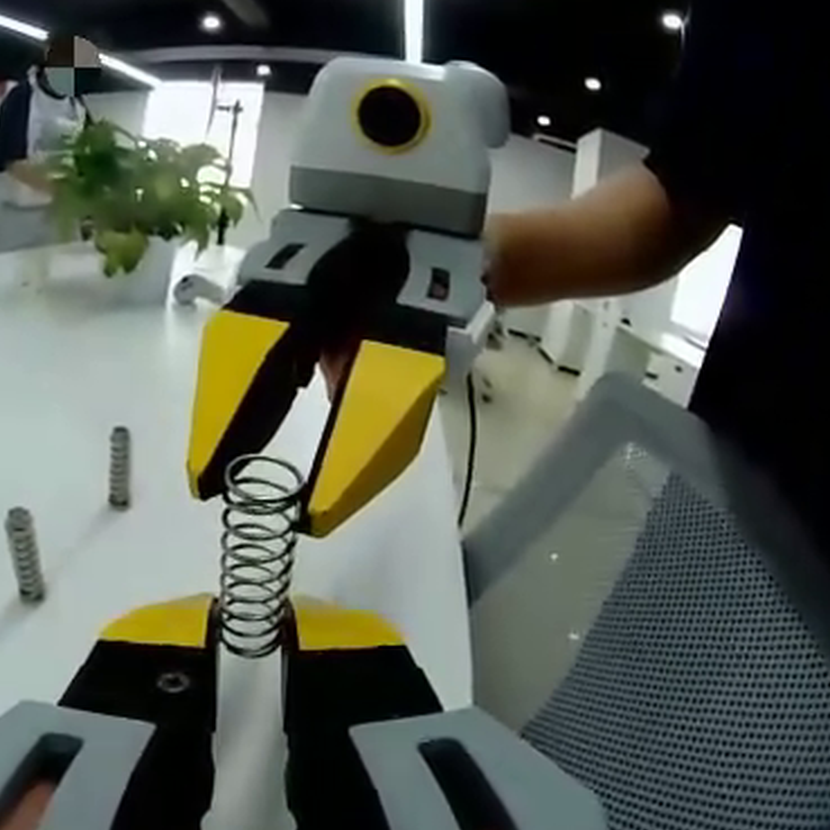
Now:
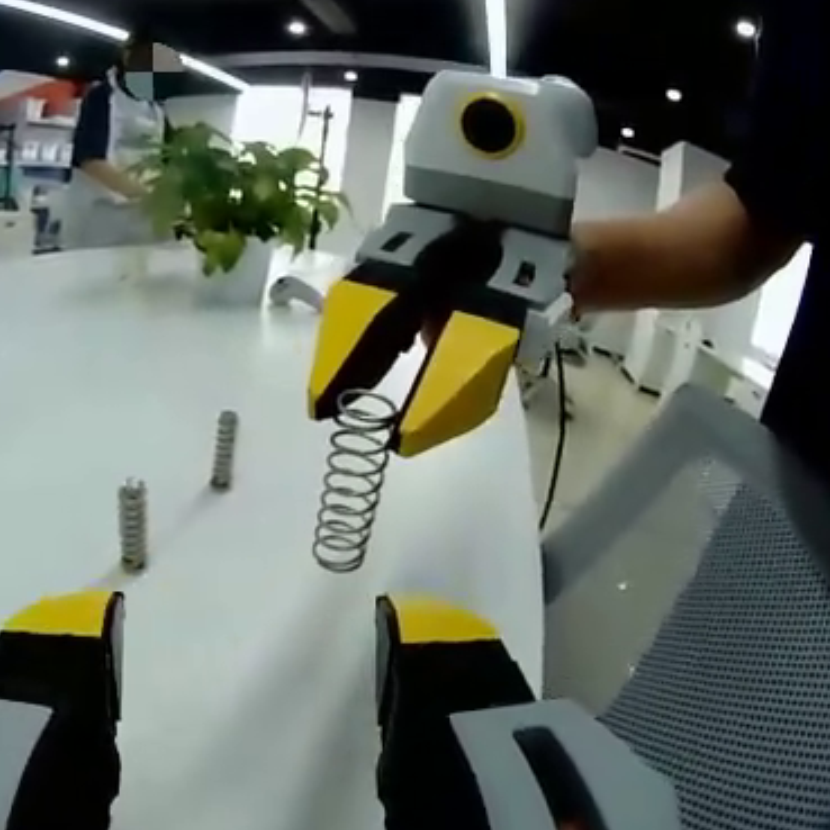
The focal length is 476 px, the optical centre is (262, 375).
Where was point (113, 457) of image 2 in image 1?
[11, 478]
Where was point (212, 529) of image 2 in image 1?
[113, 551]
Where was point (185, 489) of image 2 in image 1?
[85, 508]
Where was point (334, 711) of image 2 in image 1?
[251, 739]
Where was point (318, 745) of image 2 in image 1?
[238, 776]
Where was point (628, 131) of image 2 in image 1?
[544, 119]
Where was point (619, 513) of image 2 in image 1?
[543, 507]
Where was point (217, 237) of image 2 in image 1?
[118, 238]
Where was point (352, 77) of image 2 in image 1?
[264, 71]
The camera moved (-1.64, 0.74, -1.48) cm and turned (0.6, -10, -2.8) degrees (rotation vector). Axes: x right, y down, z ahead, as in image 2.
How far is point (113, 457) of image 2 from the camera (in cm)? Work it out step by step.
Same point in image 1: (11, 478)
Lens distortion: too large to triangulate
Depth ≈ 34.7 cm
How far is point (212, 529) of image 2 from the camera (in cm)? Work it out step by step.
Same point in image 1: (113, 551)
Lens distortion: too large to triangulate
Depth ≈ 28.7 cm
